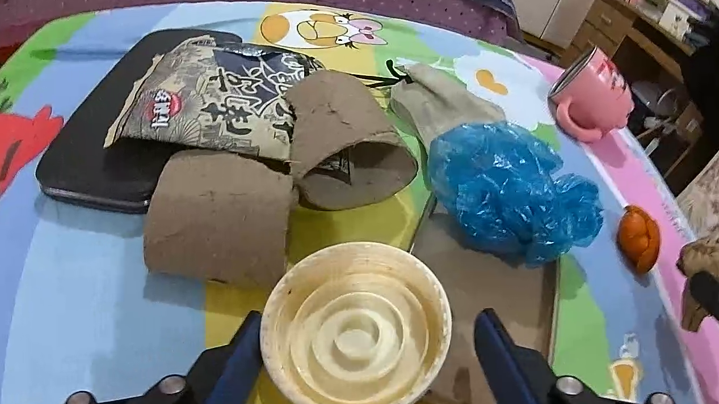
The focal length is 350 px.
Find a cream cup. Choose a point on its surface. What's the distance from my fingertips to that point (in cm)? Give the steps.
Where the fingertips would meet: at (368, 319), depth ≈ 13.1 cm
Cream cup: at (357, 333), depth ≈ 10.7 cm
Forward = object depth - fingertip depth = 10.7 - 13.1 = -2.4 cm
Right of the fingertips ≈ -0.4 cm
Down from the fingertips ≈ -0.2 cm
Straight-line distance = √(forward² + right² + down²) = √((-2.4)² + (-0.4)² + (-0.2)²) = 2.4 cm
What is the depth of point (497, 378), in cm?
8.9
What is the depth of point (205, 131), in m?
0.130
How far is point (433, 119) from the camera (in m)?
0.202
